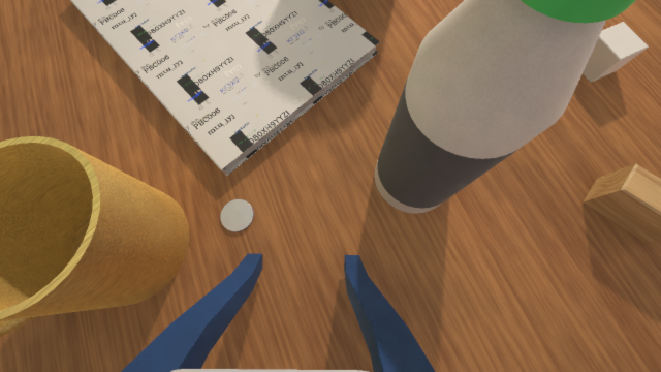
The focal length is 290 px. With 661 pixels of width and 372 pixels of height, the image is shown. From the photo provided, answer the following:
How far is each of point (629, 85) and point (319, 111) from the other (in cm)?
23.3

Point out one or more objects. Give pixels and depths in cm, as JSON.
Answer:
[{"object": "bottle", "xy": [484, 92], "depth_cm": 8.2}, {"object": "mug", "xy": [56, 224], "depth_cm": 17.1}, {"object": "block", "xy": [629, 200], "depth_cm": 16.8}, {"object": "book", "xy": [233, 62], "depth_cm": 21.6}, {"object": "coin", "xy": [237, 215], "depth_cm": 19.0}]

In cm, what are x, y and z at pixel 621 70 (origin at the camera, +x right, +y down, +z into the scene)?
(22.2, -8.8, 22.4)

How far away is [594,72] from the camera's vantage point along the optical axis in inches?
8.46

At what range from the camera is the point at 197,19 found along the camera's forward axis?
0.229m

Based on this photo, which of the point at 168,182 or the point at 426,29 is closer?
the point at 168,182

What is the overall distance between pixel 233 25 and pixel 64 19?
5.89 inches

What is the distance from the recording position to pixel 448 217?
19.0cm

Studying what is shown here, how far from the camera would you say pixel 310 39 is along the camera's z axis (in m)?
0.221

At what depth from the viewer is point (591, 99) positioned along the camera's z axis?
21.6 centimetres

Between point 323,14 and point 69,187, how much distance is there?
20.5 centimetres

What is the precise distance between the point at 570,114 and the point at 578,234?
0.088m

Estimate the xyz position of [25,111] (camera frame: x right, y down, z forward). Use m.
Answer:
(-0.227, -0.056, 0.218)

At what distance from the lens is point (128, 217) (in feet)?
0.435

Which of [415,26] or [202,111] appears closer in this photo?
[202,111]

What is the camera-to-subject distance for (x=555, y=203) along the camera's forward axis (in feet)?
0.632

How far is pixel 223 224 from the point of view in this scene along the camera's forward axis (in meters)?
0.188

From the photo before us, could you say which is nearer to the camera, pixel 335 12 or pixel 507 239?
pixel 507 239
